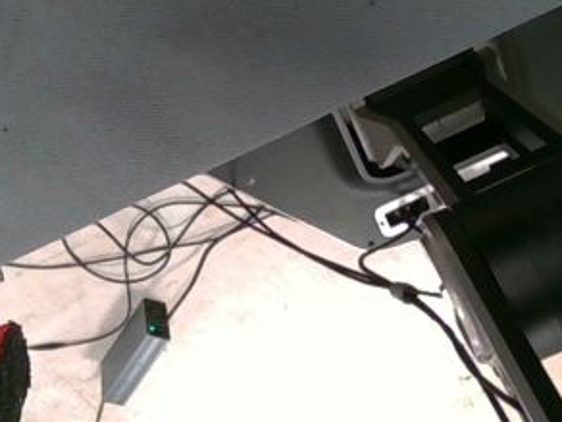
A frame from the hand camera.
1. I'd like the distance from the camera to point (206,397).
1.645 metres
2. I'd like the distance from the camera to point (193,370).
1.583 metres
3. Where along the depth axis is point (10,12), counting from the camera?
0.182 metres
